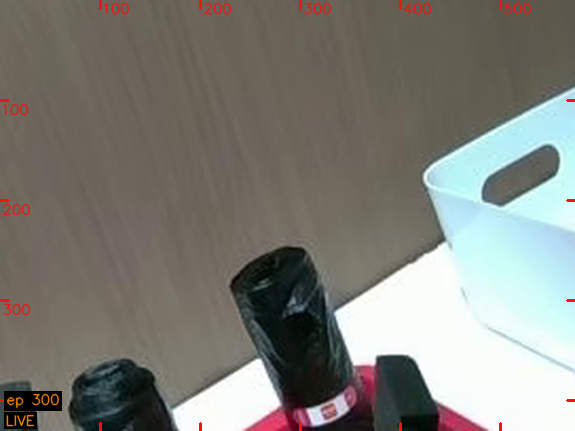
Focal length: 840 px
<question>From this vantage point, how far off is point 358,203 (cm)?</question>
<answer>The depth is 67.3 centimetres.</answer>
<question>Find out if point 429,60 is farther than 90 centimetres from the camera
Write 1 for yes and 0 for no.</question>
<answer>0</answer>
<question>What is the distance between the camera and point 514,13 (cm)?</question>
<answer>Maybe 72.1 centimetres.</answer>
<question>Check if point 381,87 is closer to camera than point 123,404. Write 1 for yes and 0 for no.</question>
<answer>0</answer>
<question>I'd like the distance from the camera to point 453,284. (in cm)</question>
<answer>Depth: 67.6 centimetres.</answer>
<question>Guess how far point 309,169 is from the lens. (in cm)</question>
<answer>I'd estimate 64.0 centimetres.</answer>
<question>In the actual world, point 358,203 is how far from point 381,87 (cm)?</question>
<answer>approx 9.3 centimetres</answer>
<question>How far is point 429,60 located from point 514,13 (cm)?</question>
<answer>Somewhere around 9.8 centimetres.</answer>
